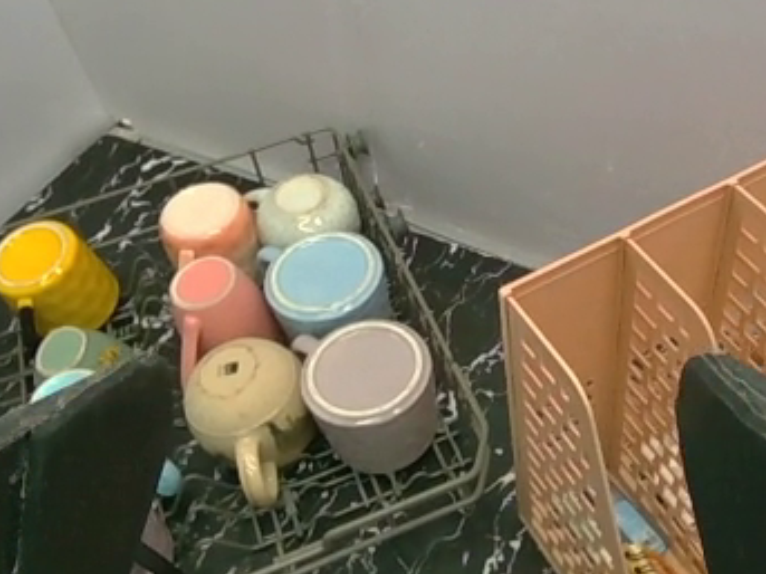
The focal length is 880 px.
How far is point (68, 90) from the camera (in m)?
1.03
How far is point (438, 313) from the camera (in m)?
0.84
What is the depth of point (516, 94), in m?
0.76
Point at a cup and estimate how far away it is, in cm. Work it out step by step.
Position in the image: (244, 412)
Endpoints: (208, 355), (299, 457)
Size in pixels = √((299 − 208)² + (457 − 355)²) = 137 px
Real size ≈ 10.9 cm
Depth = focal length × real size / size in pixels = 880 × 10.9 / 137 = 70.0 cm
